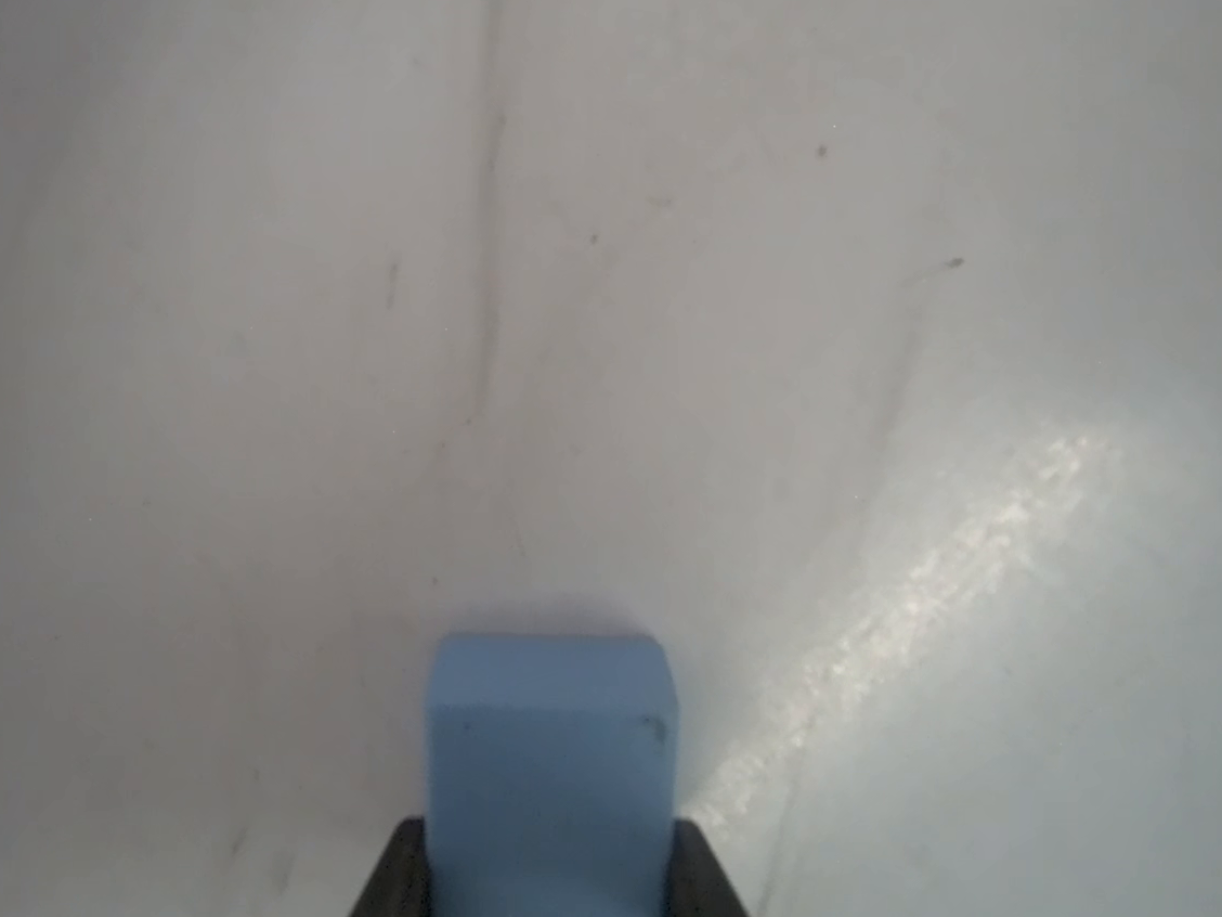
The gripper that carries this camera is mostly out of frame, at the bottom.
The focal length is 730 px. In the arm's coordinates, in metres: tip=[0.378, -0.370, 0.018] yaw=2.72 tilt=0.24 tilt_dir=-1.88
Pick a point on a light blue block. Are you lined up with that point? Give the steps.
Light blue block: pixel (546, 719)
Where the gripper would land: (549, 865)
Offset right in the image ≈ 0.000 m
Offset up in the image ≈ 0.025 m
Image right, in the arm's axes = (cos(yaw), sin(yaw)) = (cos(2.72), sin(2.72)) = (-0.912, 0.409)
Image up, in the arm's axes = (-sin(yaw), cos(yaw)) = (-0.409, -0.912)
Move = offset right · image right + offset up · image up = 0.000 · (-0.912, 0.409) + 0.025 · (-0.409, -0.912) = (-0.010, -0.023) m
Goal = tip + move = (0.378, -0.370) + (-0.010, -0.023) = (0.368, -0.393) m
Distance to move = √((-0.010)² + (-0.023)²) = 0.025 m
Lined up (within 0.02 m)? 0.025 ≥ 0.02, so no
